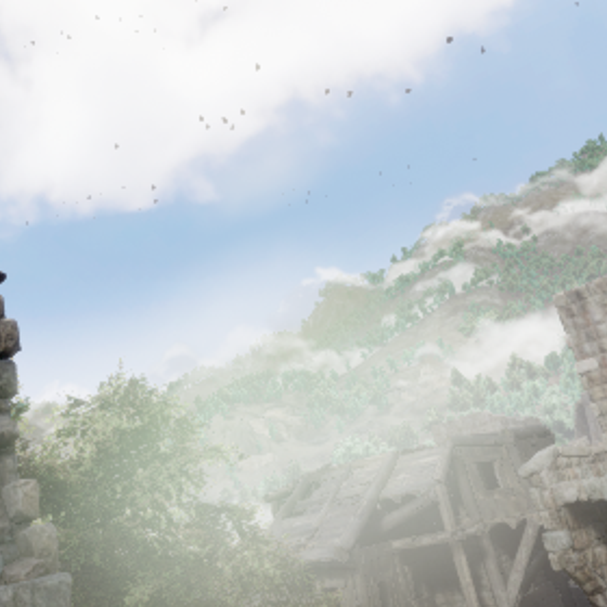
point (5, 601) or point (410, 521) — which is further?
point (410, 521)

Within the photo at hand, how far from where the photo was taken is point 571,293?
22.1 m

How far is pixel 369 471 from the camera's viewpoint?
2898 cm

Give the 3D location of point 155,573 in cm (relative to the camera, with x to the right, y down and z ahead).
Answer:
(-239, 416, 1131)

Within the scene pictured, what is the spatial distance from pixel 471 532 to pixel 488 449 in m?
3.06

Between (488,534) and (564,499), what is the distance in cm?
1151

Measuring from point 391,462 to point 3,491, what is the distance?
22928 mm

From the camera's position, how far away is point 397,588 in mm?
25810

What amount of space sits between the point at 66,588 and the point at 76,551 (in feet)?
19.1

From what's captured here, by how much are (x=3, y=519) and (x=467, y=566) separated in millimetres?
21268

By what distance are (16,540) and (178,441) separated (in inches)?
421

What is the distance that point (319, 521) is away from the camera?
2693 centimetres

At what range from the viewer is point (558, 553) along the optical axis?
1606 centimetres

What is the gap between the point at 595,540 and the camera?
1667 centimetres

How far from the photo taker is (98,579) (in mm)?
12089

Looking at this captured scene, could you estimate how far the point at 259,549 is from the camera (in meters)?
12.3

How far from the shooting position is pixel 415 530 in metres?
28.2

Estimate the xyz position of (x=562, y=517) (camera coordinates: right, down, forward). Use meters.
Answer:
(5.56, 4.53, 16.25)

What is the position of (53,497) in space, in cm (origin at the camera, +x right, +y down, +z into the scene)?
(-440, 330, 1223)

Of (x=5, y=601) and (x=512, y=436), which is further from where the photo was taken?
(x=512, y=436)
